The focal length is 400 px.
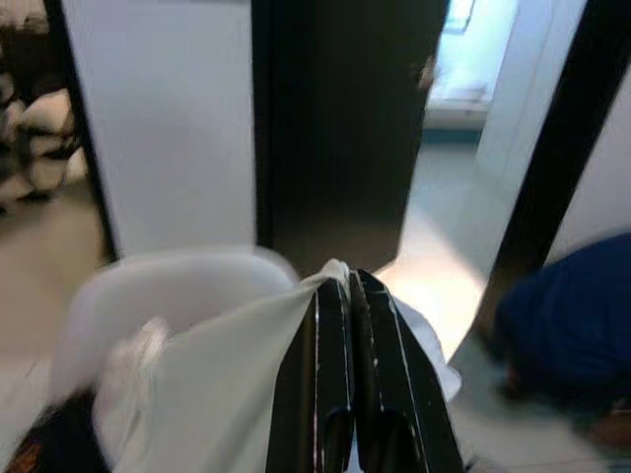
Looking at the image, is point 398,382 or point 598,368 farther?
point 598,368

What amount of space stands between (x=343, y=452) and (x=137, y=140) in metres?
0.906

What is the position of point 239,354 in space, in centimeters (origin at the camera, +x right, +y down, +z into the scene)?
(-2.6, 3.7, 12.2)

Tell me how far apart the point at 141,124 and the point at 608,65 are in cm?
102.0

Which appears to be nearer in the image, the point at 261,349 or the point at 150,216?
the point at 261,349

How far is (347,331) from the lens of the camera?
0.282ft

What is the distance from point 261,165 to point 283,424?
2.866ft

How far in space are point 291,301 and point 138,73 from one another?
2.784ft

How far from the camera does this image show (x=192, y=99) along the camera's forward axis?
83.1 cm

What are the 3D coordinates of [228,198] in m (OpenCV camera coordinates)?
(-0.217, -0.076, 0.921)

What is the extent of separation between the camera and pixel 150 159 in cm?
86.5

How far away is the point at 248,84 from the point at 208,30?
125mm

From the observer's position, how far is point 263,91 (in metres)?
0.855

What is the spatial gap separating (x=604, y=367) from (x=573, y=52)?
2.456 feet

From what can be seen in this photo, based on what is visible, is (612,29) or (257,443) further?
(612,29)

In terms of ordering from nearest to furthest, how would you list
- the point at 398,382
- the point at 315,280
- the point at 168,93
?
the point at 398,382 → the point at 315,280 → the point at 168,93

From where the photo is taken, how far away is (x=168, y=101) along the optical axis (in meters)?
0.827

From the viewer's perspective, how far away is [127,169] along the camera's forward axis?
2.848ft

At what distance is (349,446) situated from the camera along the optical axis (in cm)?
6.9

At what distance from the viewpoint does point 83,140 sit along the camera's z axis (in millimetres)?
835

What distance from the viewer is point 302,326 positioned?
87 millimetres

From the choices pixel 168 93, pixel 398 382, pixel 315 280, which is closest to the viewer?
pixel 398 382

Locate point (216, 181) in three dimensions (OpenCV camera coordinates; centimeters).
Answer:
(-23.9, -11.3, 90.2)
